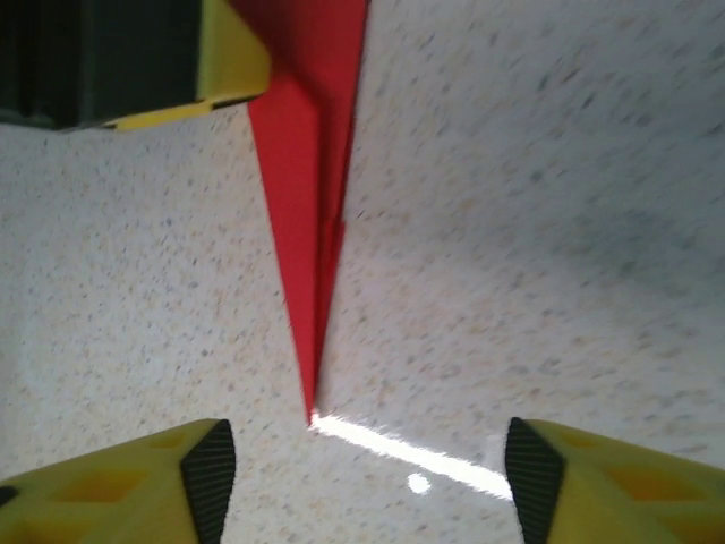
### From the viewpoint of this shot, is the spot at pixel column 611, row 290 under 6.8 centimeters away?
no

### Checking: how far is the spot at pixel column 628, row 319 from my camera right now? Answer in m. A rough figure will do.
Roughly 0.14 meters from the viewpoint.

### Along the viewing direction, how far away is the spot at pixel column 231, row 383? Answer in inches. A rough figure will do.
The spot at pixel column 231, row 383 sits about 9 inches away.

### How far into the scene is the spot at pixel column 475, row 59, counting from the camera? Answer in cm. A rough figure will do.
It's about 16 centimeters away.

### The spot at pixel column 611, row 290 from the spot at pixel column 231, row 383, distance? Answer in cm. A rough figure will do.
18 centimeters or so.

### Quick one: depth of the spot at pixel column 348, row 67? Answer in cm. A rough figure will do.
The camera is 18 centimeters from the spot at pixel column 348, row 67.

